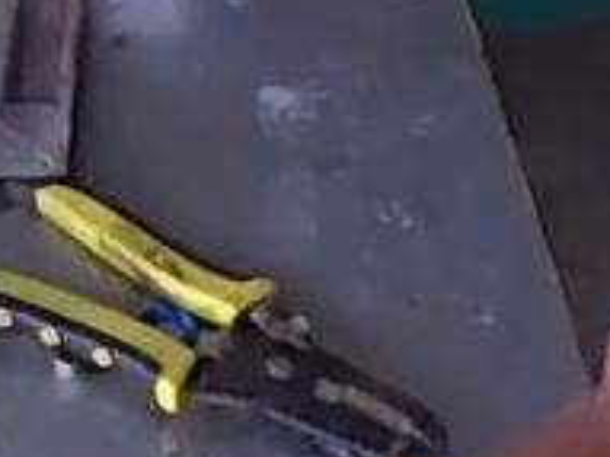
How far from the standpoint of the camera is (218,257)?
2.067 feet

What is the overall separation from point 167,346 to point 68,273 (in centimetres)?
6.2

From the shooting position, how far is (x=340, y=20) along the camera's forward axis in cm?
70.6

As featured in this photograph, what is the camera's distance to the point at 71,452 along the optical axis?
1.914ft

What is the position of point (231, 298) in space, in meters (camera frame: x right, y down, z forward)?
(-0.023, 0.022, 0.603)

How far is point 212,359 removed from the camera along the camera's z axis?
589 millimetres

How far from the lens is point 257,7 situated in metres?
0.71

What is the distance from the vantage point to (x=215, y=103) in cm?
68.0

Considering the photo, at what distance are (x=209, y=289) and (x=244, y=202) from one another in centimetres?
5.1

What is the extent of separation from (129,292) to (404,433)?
0.346 ft

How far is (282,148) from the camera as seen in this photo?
26.29 inches

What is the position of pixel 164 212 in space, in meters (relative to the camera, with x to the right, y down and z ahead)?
(-0.047, -0.005, 0.639)

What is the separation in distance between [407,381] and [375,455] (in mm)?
34

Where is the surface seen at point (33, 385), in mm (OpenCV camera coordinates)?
(-86, 49, 601)

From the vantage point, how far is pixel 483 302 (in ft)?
2.04

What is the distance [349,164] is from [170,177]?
0.06m

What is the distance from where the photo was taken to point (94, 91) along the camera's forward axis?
678 mm
